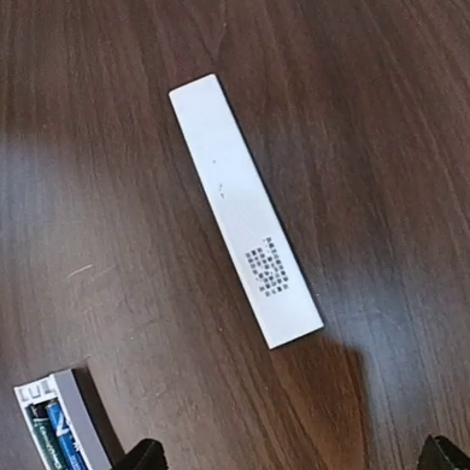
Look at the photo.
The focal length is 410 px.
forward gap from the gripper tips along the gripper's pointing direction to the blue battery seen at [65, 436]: 5 centimetres
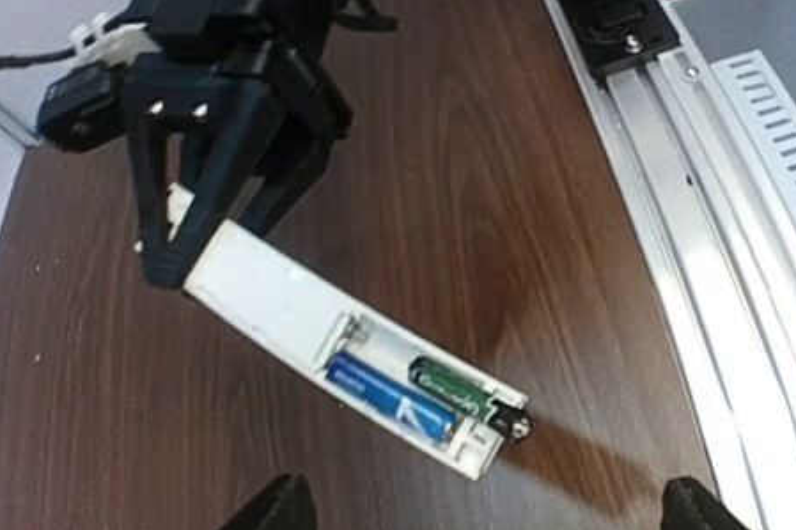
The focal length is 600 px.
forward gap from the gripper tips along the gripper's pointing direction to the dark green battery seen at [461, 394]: 7 centimetres
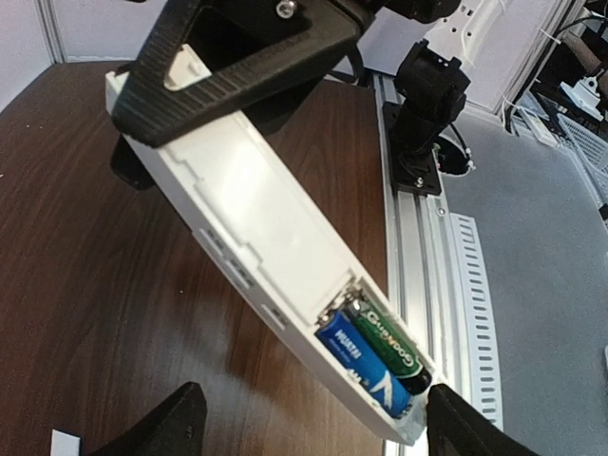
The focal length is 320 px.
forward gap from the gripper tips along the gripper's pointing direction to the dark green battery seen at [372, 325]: 1 centimetre
